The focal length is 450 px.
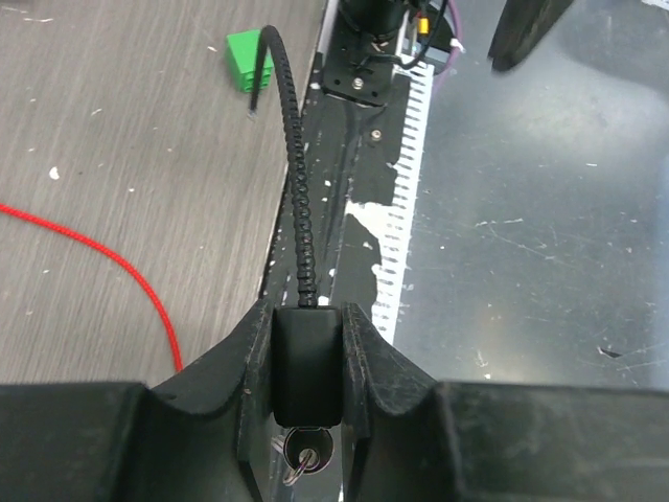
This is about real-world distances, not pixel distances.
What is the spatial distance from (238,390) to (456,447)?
49mm

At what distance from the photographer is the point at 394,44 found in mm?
478

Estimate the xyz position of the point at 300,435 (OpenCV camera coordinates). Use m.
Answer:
(-0.009, 0.049, 0.119)

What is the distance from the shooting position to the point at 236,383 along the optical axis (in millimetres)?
79

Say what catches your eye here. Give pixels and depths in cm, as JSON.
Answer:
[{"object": "small silver key", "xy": [305, 453], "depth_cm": 11.9}]

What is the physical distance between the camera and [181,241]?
387 mm

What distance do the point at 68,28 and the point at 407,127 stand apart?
1.088ft

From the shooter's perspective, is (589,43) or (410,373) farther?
(589,43)

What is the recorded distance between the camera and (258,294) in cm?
40.0

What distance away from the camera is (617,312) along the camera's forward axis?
1.650 feet

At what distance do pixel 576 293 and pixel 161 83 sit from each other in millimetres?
470

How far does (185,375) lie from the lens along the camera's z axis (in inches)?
3.25

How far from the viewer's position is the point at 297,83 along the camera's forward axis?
446 mm

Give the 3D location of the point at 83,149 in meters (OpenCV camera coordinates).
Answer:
(-0.217, -0.088, 0.377)

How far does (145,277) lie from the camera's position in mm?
374

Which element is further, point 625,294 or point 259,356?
point 625,294

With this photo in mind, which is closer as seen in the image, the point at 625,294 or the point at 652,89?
the point at 625,294

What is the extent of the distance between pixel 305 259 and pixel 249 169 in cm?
30.7
